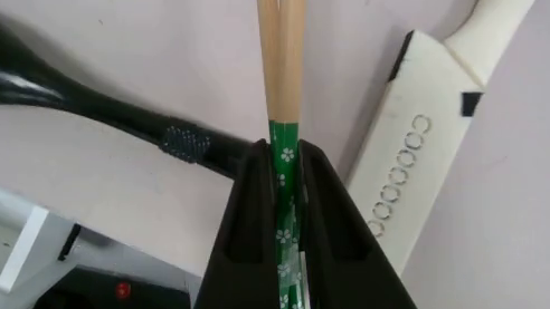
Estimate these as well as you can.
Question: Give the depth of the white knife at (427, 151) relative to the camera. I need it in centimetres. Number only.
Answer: 17.9

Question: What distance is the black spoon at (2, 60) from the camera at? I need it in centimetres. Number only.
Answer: 12.9

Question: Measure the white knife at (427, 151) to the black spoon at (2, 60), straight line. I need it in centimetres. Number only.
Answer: 18.3

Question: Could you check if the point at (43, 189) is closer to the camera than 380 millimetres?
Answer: Yes.

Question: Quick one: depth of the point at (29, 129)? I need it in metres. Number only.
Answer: 0.153

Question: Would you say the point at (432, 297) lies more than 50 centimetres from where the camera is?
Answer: No.

